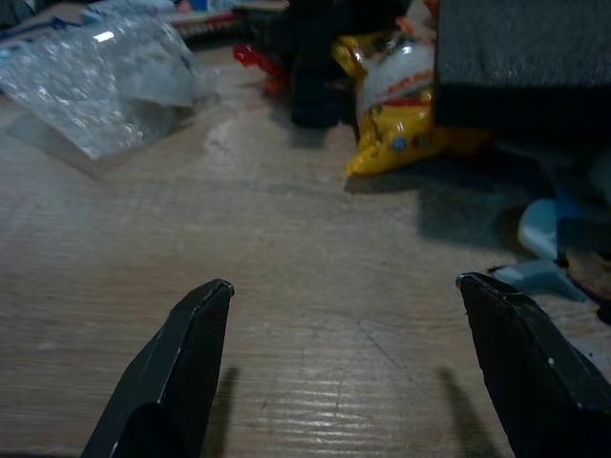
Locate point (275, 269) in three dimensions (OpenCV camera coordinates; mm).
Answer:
(-14, 15, 160)

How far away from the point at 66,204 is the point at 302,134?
132 mm

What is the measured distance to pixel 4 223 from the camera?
18.4 cm

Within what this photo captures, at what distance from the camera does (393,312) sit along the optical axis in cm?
14.4

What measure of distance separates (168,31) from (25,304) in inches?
7.94

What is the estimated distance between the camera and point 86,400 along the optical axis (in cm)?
12.3

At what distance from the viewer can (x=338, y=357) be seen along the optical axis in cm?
13.2

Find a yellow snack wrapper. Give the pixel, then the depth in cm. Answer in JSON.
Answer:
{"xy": [401, 129], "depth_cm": 18.6}

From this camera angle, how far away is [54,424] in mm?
118

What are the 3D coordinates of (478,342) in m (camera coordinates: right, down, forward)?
(0.042, 0.027, 0.096)

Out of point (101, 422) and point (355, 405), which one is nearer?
point (101, 422)

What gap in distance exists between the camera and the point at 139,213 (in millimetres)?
187

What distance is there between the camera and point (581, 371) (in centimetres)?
6.8

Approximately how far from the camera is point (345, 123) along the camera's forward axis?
0.240 meters

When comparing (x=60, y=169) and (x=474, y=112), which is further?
(x=60, y=169)

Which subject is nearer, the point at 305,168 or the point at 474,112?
the point at 474,112

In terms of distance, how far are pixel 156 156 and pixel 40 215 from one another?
0.065m

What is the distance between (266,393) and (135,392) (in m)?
0.063
